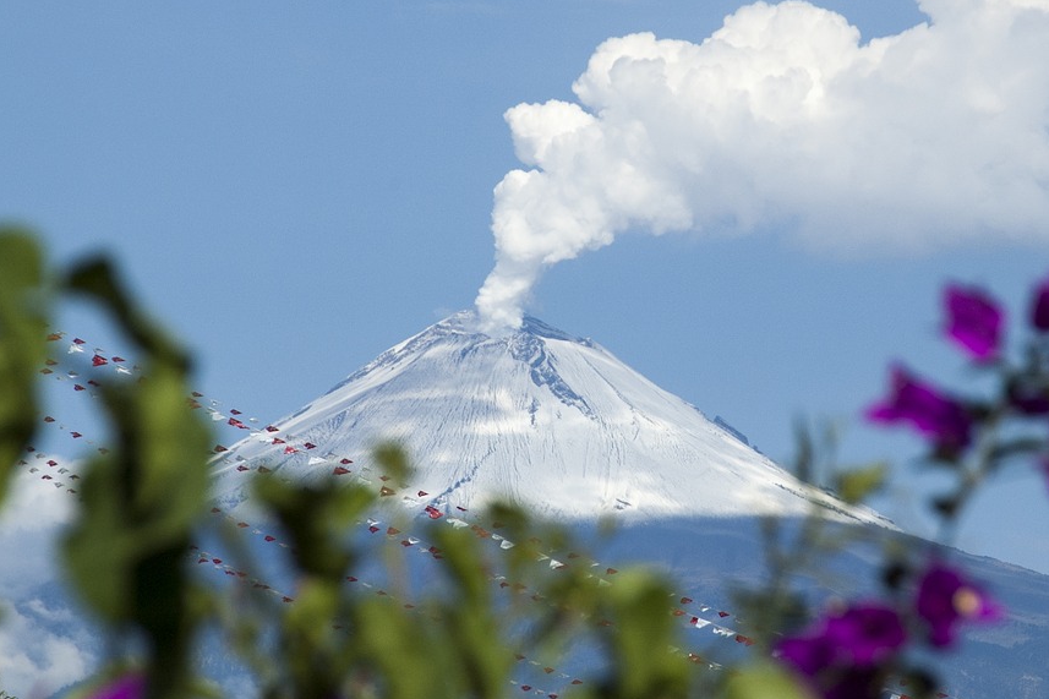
Question: please estimate depth for the magenta bougainvillea flower near (846,657)
Report lengths in centimeters.
Answer: 113.4

Question: please estimate depth for the blurred green leaf near (644,639)
Report lengths in centimeters.
Answer: 94.5

Question: please estimate depth for point (165,471)
Report lengths in centimeters.
Answer: 86.3

